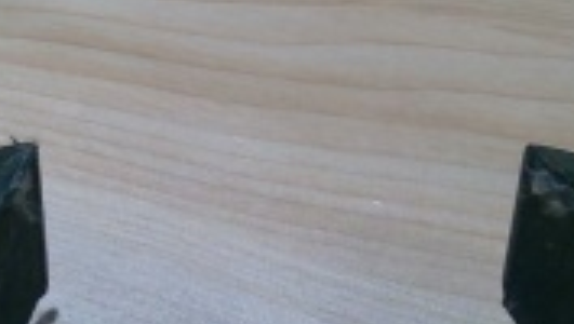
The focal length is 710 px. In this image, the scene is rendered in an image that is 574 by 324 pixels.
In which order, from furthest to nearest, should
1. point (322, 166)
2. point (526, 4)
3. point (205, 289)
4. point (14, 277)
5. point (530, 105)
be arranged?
point (526, 4), point (530, 105), point (322, 166), point (205, 289), point (14, 277)

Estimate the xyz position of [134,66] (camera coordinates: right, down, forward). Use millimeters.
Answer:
(-37, -23, 170)

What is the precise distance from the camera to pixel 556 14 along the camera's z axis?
0.205m

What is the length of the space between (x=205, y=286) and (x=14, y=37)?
0.277 feet

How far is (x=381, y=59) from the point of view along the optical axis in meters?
0.183

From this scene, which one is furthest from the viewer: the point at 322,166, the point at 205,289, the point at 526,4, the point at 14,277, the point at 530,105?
the point at 526,4

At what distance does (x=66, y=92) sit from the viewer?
0.532ft

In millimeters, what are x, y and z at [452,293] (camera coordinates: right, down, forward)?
(32, 26, 142)

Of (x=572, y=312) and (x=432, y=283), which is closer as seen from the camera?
(x=572, y=312)

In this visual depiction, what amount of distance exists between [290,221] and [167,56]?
0.056 meters

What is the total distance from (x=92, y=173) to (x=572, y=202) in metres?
0.097

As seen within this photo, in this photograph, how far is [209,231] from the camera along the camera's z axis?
0.469 feet

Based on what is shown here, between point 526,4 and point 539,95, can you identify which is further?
point 526,4

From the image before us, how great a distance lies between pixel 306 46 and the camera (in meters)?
0.182

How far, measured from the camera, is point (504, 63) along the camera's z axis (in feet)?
0.618

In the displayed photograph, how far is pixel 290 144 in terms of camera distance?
16.1cm

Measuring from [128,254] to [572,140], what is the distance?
10.7 centimetres

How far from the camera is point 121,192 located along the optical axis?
0.479 feet

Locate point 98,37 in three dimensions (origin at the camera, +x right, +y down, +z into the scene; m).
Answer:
(-0.048, -0.032, 0.175)

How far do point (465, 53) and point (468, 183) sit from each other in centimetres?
4.4

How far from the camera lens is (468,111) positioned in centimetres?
17.5
